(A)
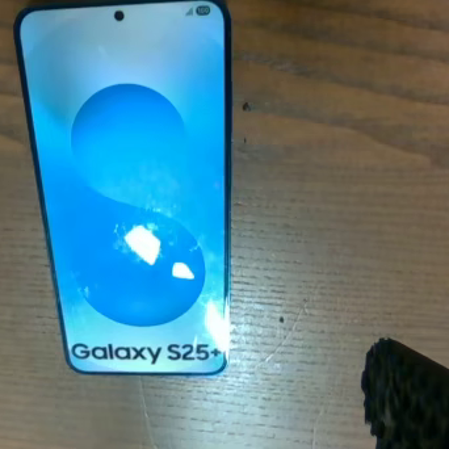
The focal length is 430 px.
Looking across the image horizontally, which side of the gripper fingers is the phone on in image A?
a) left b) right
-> a)
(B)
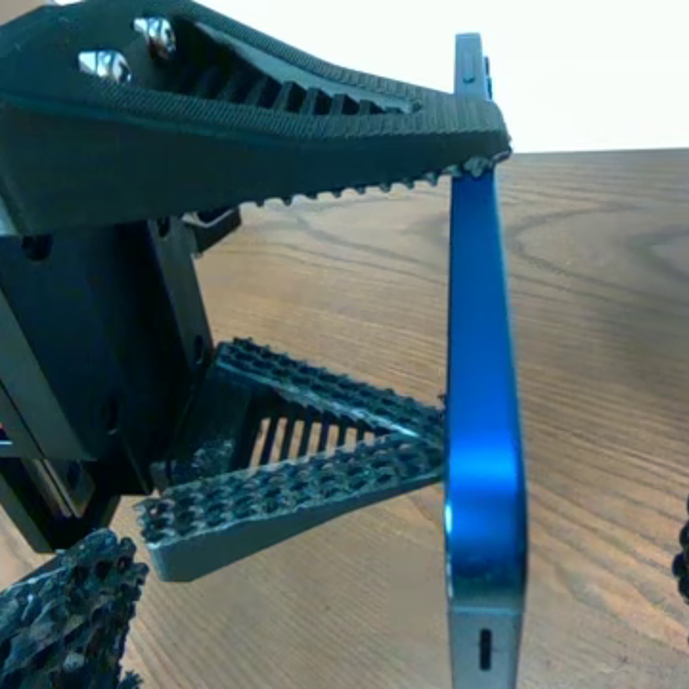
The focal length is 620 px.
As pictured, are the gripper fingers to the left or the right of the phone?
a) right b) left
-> b)
